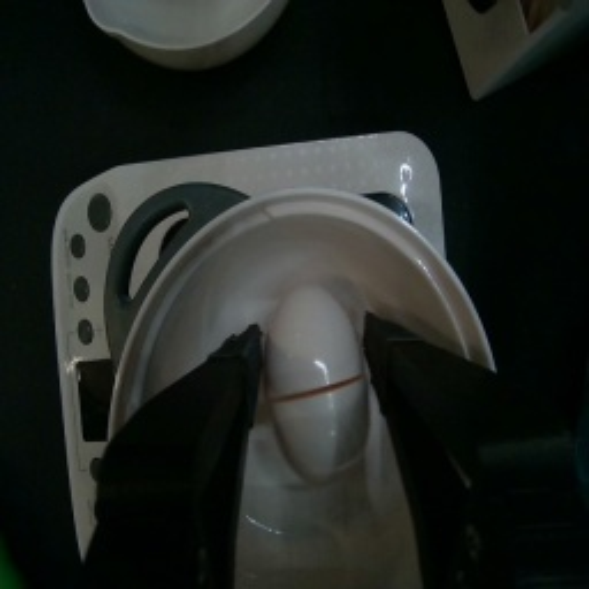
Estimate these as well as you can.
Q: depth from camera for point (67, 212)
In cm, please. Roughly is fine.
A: 16
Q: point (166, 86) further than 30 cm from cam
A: no
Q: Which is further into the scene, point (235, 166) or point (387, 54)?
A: point (387, 54)
